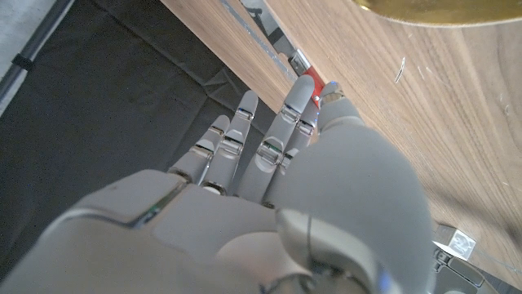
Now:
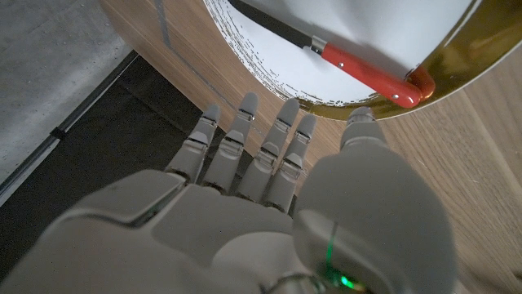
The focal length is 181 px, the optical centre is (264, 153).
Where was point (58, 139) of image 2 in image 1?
[24, 70]
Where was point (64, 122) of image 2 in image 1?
[26, 48]
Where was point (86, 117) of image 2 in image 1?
[53, 41]
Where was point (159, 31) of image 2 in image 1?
out of view
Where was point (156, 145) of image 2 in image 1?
[147, 81]
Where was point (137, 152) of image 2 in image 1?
[125, 89]
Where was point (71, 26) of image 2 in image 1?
out of view
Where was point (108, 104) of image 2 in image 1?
[79, 24]
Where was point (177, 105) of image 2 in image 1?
[167, 29]
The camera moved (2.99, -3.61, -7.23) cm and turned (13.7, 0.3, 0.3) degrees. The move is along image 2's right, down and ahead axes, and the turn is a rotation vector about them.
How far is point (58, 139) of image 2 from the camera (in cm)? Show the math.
Same point in image 1: (24, 70)
Lens distortion: small, but non-square pixels can throw off triangulation
Estimated depth ≈ 55.5 cm
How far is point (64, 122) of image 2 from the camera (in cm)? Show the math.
Same point in image 1: (26, 48)
Lens distortion: small, but non-square pixels can throw off triangulation
Estimated depth ≈ 55.9 cm
